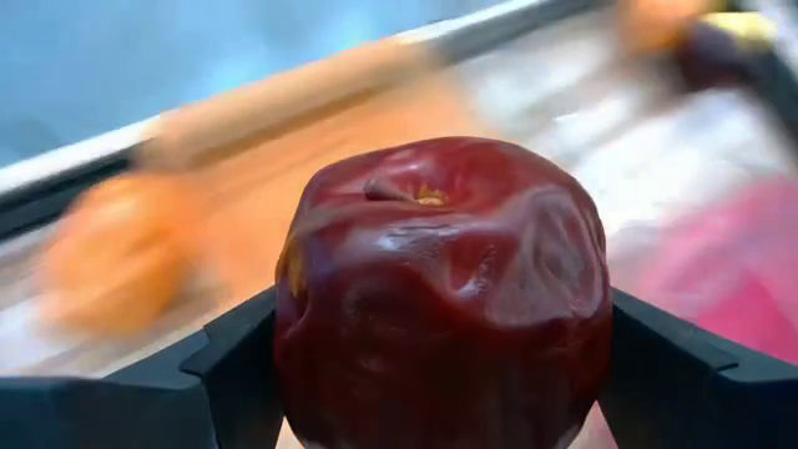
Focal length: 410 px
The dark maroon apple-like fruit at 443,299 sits 4.9 centimetres from the gripper's fingertips.
